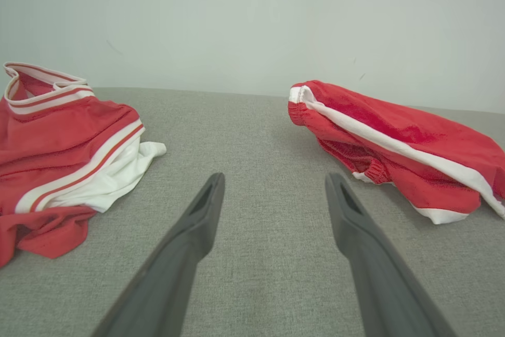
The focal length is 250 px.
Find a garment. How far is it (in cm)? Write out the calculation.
Pixel: (401, 147)
Edge pixels: (289, 97), (495, 196)
Span in pixels = sqrt((495 - 289)^2 + (196 - 97)^2) = 229 px
Real span ≈ 23.9 cm
Depth = focal length * real span / span in pixels = 250 * 23.9 / 229 = 26.1 cm
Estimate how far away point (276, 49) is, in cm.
56.7
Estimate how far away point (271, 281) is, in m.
0.198
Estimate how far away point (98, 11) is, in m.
0.486
